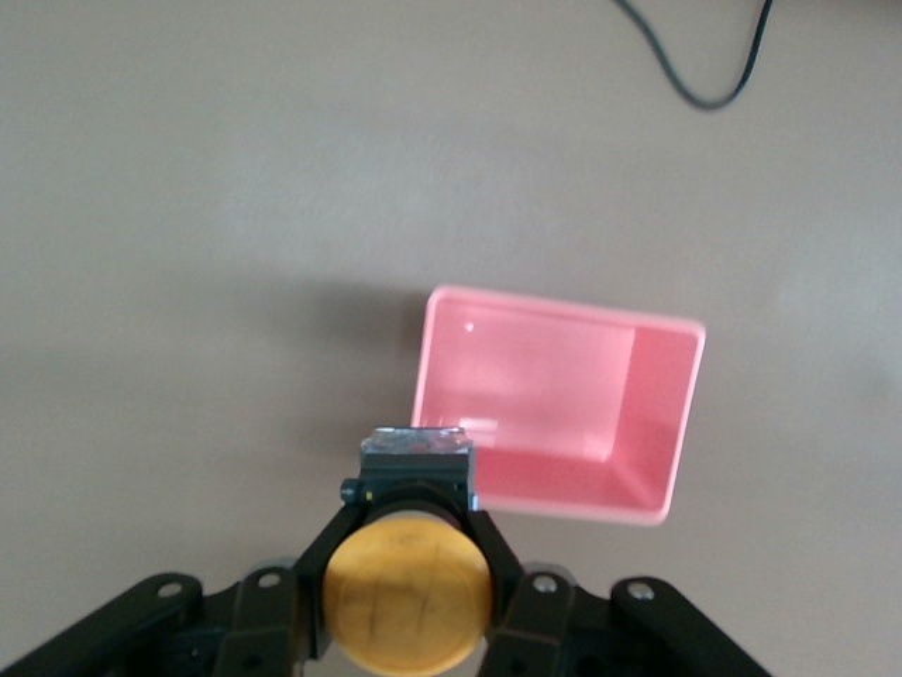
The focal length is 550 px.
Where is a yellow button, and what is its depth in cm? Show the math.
Position in the image: (409, 581)
Edge pixels: (324, 597), (491, 597)
Span in the image = 491 − 324 = 167 px
Physical span ≈ 3.7 cm
Depth = focal length × physical span / span in the image = 550 × 3.7 / 167 = 12.2 cm
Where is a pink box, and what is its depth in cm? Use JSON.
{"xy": [568, 394], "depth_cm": 35.4}
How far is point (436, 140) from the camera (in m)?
0.325
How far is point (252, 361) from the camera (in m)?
0.337
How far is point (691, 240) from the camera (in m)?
0.346
